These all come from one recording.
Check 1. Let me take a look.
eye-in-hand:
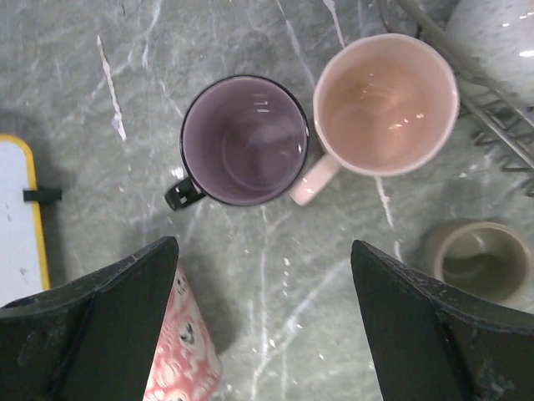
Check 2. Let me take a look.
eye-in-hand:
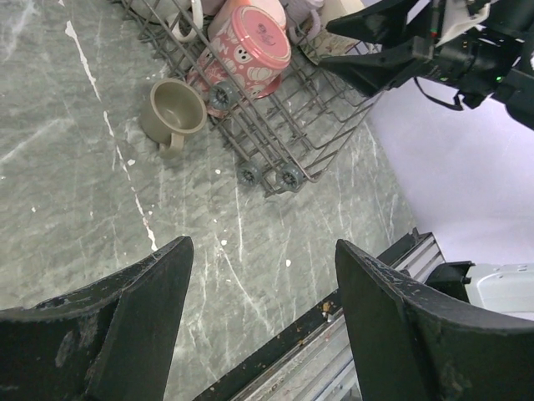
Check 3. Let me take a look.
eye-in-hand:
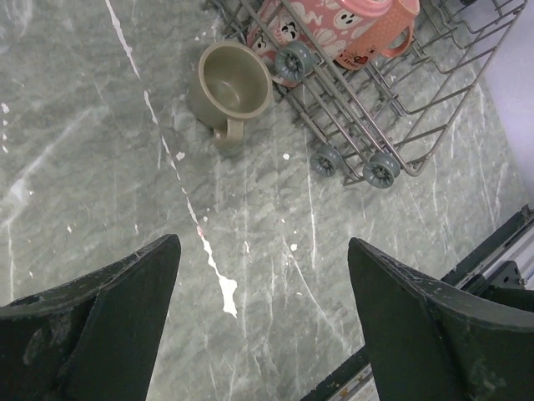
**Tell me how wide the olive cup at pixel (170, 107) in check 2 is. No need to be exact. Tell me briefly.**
The width across the olive cup at pixel (170, 107) in check 2 works out to 8cm.

